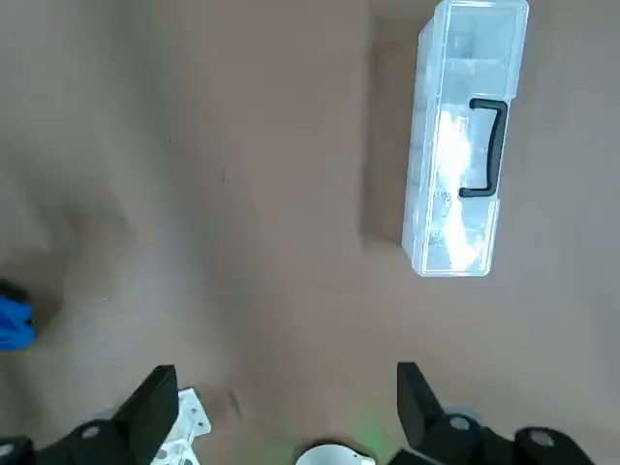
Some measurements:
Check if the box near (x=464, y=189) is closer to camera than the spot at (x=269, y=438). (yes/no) yes
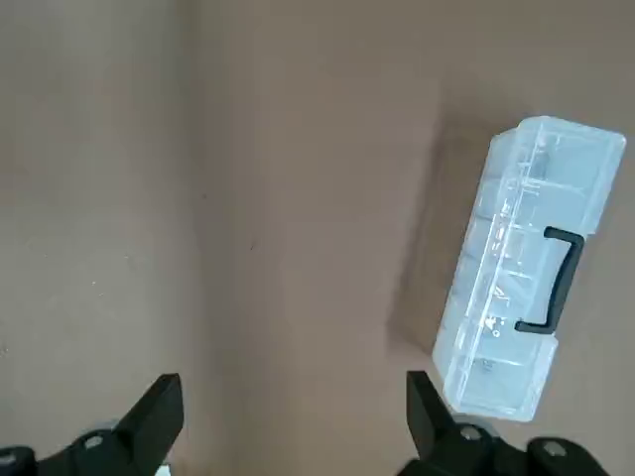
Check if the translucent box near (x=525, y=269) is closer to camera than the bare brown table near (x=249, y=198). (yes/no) yes
